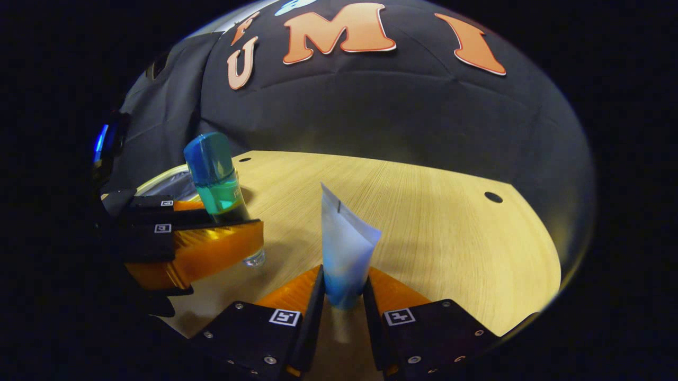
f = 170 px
From the camera, how far is the wooden table at pixel (434, 232)?
Answer: 23.0 cm
From the camera, how far is the spot at (298, 224)?
Answer: 26.8 cm
From the camera, how far is the spot at (393, 168)?
Answer: 46.6 cm
From the camera, how far is the spot at (244, 199)?
Answer: 34.5 cm
